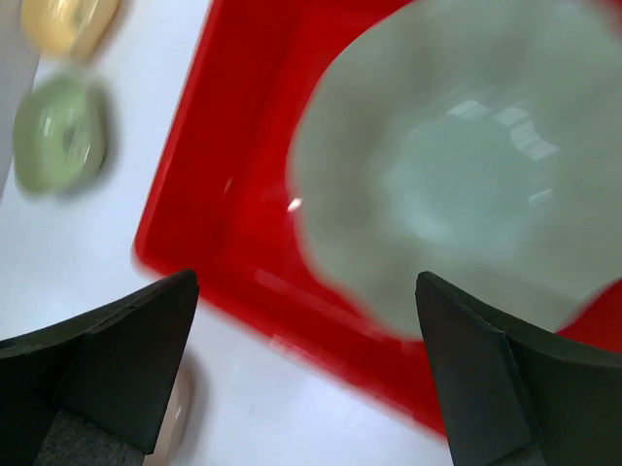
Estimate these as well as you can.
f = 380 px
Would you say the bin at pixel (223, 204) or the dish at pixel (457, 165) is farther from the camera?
The bin is deeper.
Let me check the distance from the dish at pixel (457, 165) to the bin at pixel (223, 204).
Straight line: 22.0 centimetres.
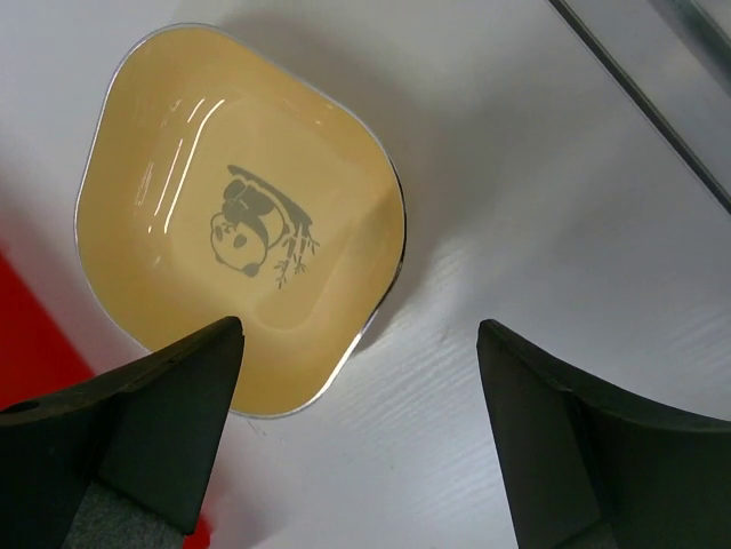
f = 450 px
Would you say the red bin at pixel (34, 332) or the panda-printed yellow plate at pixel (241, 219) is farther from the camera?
The red bin is deeper.
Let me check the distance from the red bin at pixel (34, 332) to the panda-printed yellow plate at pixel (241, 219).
Straight line: 15.6 centimetres.
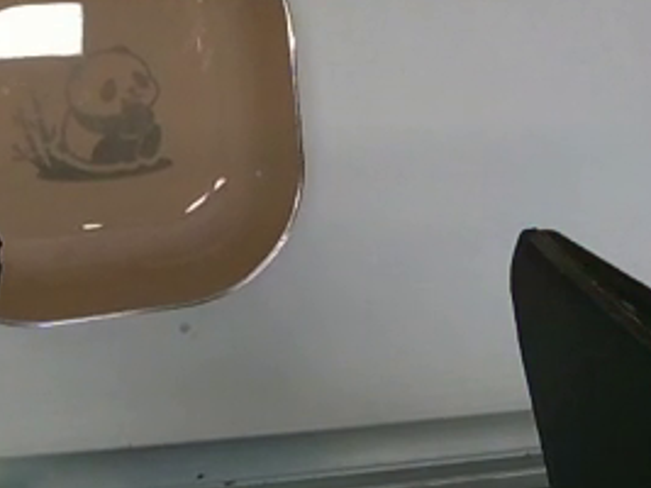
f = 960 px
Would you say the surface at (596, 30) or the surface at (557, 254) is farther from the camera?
The surface at (596, 30) is deeper.
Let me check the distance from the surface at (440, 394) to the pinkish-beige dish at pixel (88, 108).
Straight line: 18.8 centimetres.
